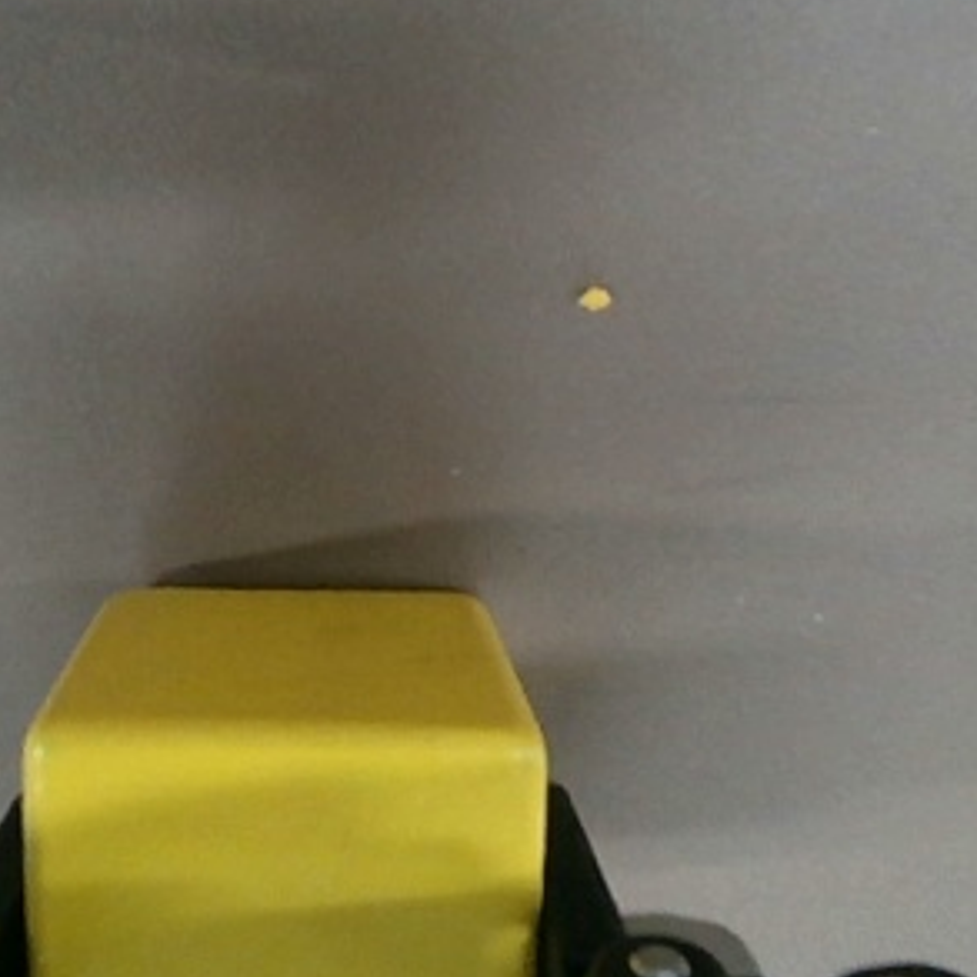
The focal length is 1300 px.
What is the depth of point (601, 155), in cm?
14.6
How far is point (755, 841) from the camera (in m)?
0.180
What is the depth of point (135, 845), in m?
0.123
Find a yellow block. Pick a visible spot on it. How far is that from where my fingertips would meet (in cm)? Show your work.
Where the fingertips would meet: at (293, 848), depth ≈ 16.4 cm
Yellow block: at (285, 788), depth ≈ 12.3 cm
Ahead = object depth - fingertip depth = 12.3 - 16.4 = -4.1 cm
Right of the fingertips ≈ 0.2 cm
Down from the fingertips ≈ -2.1 cm
Distance = sqrt(ahead^2 + right^2 + down^2) = sqrt((-4.1)^2 + 0.2^2 + (-2.1)^2) = 4.6 cm
